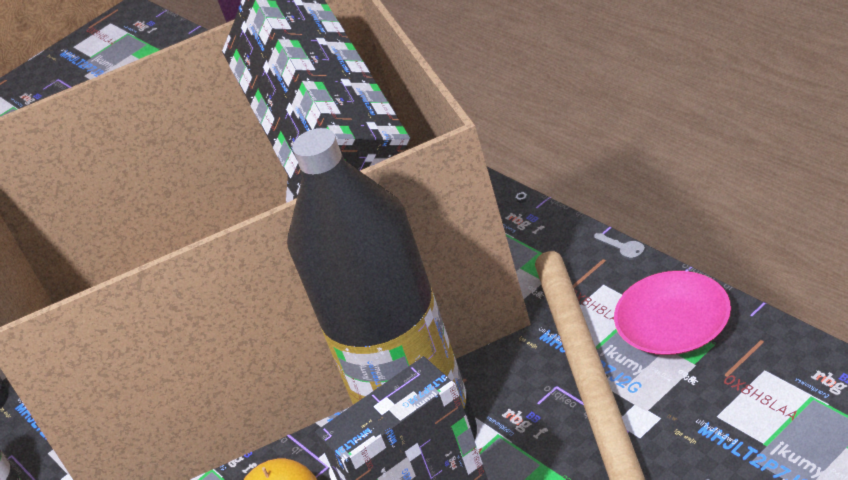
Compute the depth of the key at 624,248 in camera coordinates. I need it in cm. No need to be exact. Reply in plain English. It's about 124 cm away.
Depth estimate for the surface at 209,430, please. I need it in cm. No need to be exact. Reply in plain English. About 115 cm from the camera.
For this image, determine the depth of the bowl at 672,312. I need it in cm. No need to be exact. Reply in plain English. Looks like 117 cm.
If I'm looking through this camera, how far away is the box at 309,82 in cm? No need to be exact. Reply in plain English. It's about 112 cm away.
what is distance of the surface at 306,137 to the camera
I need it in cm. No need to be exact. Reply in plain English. Roughly 95 cm.
